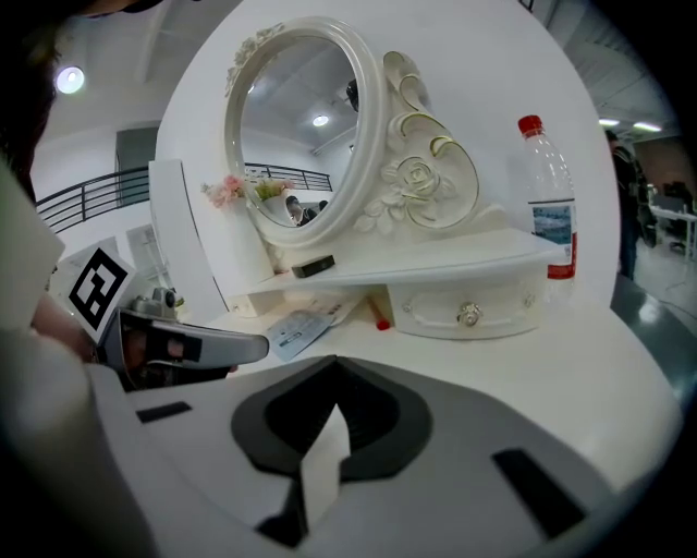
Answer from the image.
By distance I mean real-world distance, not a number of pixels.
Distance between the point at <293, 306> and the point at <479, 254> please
15.7 inches

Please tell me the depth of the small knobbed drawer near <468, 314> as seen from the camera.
5.2 inches

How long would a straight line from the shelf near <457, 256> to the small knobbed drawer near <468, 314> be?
2.2 inches

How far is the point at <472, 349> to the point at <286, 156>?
209.5 inches

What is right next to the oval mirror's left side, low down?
A white vase of flowers

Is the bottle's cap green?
No, it's red

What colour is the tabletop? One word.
White

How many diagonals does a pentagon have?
Five diagonals

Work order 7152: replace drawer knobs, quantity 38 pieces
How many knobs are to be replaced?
38 pieces

